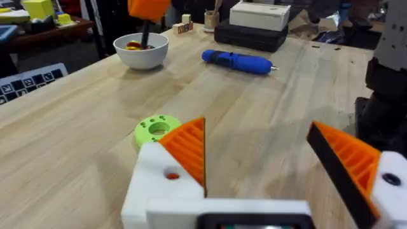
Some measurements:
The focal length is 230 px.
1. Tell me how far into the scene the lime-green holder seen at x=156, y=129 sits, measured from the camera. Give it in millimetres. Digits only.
437
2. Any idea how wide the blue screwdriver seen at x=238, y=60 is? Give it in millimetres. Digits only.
45
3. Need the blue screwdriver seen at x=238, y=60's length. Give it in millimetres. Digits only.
209
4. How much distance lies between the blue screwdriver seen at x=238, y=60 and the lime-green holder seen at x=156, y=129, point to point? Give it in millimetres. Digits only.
329
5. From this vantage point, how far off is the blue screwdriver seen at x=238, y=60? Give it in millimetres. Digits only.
640
